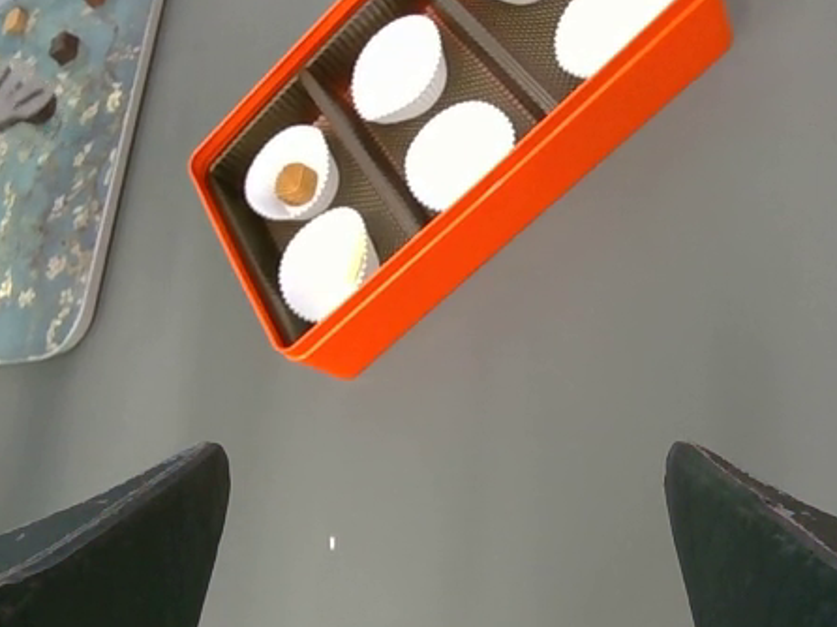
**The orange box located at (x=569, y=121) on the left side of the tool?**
No.

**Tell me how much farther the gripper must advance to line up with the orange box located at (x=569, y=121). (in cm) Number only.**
26.7

